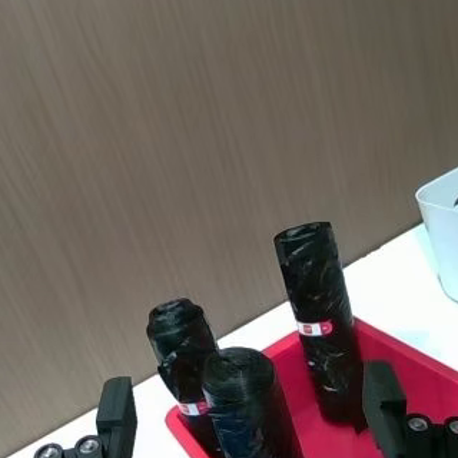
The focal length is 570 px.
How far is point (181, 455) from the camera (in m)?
0.482
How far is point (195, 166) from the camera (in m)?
0.582
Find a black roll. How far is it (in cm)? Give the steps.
Position in the image: (256, 435)
Edge pixels: (219, 442), (289, 418)
Size in the image = √((289 − 219)² + (442 − 418)²) = 74 px
True size ≈ 4.0 cm
Depth = focal length × true size / size in the image = 570 × 4.0 / 74 = 30.8 cm
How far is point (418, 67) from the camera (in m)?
0.691
